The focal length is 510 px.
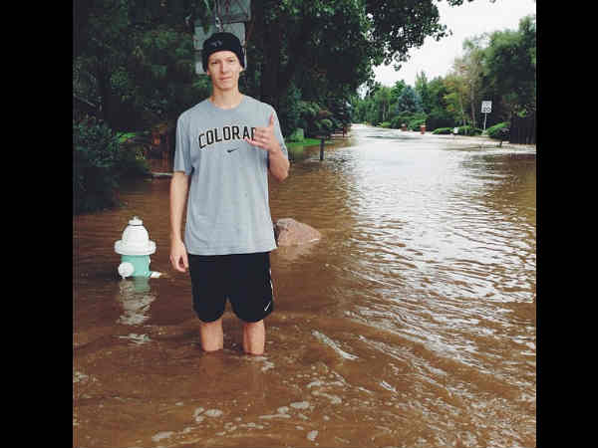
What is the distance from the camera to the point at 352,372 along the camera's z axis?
122 inches

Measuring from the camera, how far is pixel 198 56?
7598mm

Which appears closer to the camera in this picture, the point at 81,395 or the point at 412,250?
the point at 81,395

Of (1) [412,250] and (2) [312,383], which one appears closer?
(2) [312,383]

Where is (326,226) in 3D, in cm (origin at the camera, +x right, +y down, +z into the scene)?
(42, 4, 771)

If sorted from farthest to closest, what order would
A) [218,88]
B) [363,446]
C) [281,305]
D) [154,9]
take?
[154,9], [281,305], [218,88], [363,446]

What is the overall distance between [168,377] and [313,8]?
9.59 m

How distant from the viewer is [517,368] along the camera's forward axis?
10.6 ft

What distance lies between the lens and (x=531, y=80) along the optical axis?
38031 mm

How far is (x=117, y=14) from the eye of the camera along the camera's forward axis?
906cm

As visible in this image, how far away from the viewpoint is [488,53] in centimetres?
4019

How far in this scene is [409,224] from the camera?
25.8 ft

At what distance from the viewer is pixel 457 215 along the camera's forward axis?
340 inches

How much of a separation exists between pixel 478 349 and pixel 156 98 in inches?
558

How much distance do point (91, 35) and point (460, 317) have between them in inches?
322

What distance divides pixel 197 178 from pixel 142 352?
4.33 feet

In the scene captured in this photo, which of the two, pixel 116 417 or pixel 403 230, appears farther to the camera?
pixel 403 230

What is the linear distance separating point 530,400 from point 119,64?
49.9 ft

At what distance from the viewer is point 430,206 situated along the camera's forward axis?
31.2ft

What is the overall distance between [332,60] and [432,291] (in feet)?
40.5

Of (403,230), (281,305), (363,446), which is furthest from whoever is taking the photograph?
(403,230)

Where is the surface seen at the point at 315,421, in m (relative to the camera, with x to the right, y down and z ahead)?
(0.08, 0.99, 2.54)

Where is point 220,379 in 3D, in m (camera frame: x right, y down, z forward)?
(-0.45, 0.90, 2.94)
